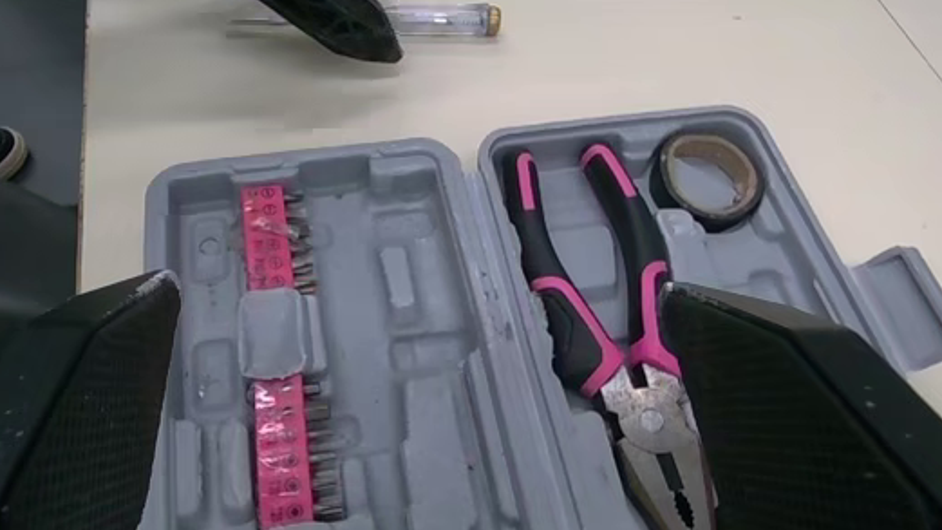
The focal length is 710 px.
So how far away from us is the small tape roll located at column 709, row 149 in this picture? Answer in a sentence.
=> In camera coordinates, the small tape roll located at column 709, row 149 has a depth of 285 mm.
Find the true width of the small tape roll located at column 709, row 149. Answer in a sentence.
=> For the small tape roll located at column 709, row 149, the width is 42 mm.
